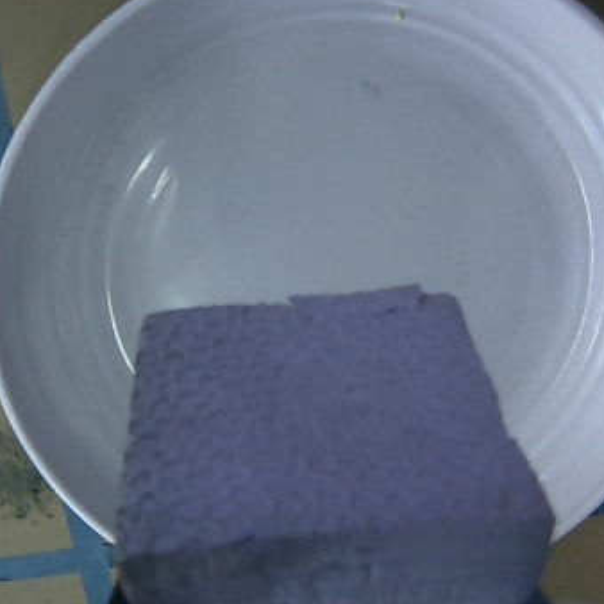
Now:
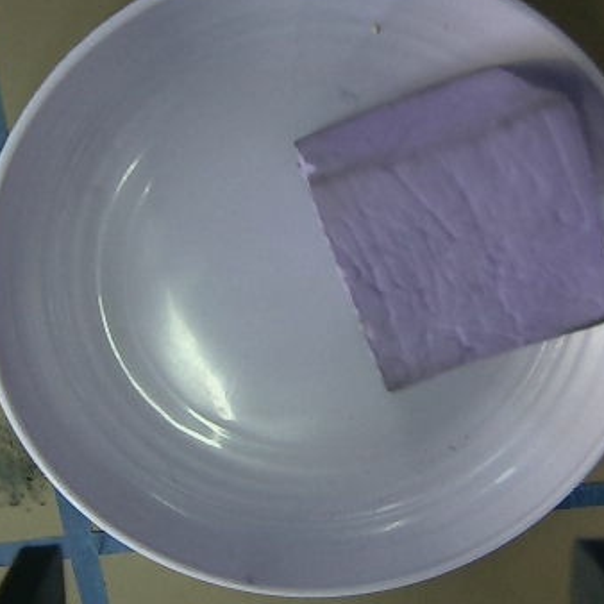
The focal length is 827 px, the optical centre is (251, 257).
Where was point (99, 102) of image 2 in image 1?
[107, 96]
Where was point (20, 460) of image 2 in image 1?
[26, 471]
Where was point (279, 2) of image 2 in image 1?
out of view
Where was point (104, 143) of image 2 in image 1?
[113, 140]
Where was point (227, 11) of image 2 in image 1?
out of view
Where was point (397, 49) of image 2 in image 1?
[423, 36]
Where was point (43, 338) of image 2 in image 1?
[51, 346]
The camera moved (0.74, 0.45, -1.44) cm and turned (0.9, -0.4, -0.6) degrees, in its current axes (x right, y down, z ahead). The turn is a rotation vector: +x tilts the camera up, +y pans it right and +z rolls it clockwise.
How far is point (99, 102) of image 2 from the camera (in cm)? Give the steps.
Match in image 1: (107, 96)
Lens distortion: small
Corrected for the turn = (107, 96) rotated by (-0.9, 0.4, 0.6) degrees = (115, 108)
Shift in x = 115 - 99 = 16 px
Pixels from centre = 115 - 251 = -136 px
Depth = (focal length * move right - pixels from centre * move ahead) / shift = (827 * 0.74 - (-136) * (-1.44)) / 16 = (611.98 - 195.84) / 16 = 416.14 / 16 = 26.0 cm
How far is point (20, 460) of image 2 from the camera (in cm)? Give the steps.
Match in image 1: (26, 471)
Lens distortion: small
Corrected for the turn = (26, 471) rotated by (-0.9, 0.4, 0.6) degrees = (29, 482)
Shift in y = 482 - 460 = 22 px
Pixels from centre = 482 - 257 = 225 px
Depth = (focal length * move down - pixels from centre * move ahead) / shift = (827 * 0.45 - 225 * (-1.44)) / 22 = (372.15 - (-324)) / 22 = 696.15 / 22 = 31.6 cm
